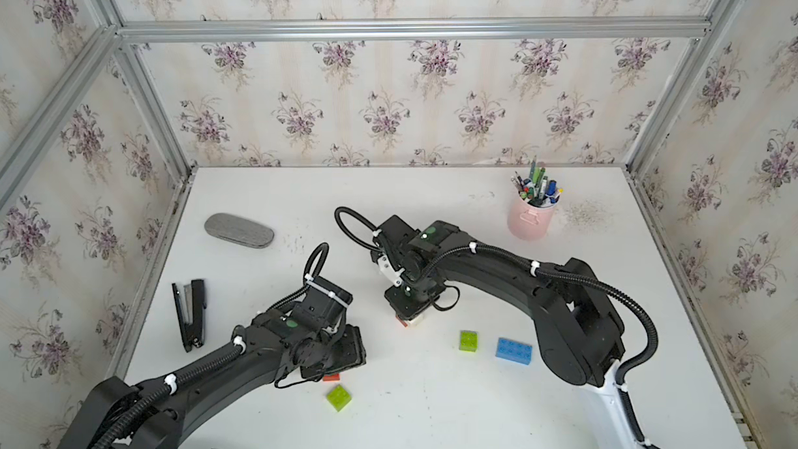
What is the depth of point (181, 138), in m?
1.171
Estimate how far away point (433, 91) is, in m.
1.108
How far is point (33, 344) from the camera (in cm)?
75.7
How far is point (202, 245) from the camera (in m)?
1.061
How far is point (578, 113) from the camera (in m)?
1.158
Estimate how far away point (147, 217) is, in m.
1.101
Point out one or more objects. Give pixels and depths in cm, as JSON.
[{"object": "blue lego brick", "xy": [506, 348], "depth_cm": 89.7}, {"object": "lime green lego brick", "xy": [338, 397], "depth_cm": 84.0}, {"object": "grey oval eraser", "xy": [236, 228], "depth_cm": 104.6}, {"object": "black stapler", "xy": [191, 297], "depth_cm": 95.2}, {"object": "pens in cup", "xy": [537, 190], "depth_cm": 105.8}]
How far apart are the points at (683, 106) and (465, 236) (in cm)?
73.3
